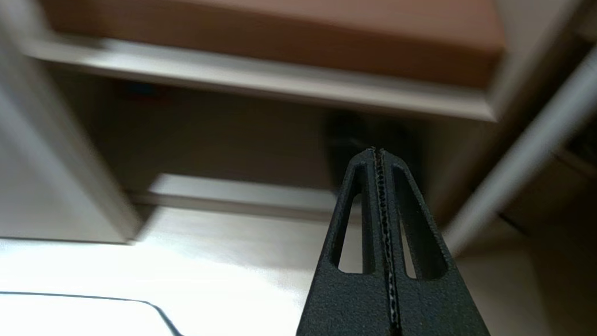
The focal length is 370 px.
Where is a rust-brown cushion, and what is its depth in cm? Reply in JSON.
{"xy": [408, 26], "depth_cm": 52.4}
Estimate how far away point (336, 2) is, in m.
0.524
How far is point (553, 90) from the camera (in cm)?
52.6
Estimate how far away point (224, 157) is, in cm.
87.8
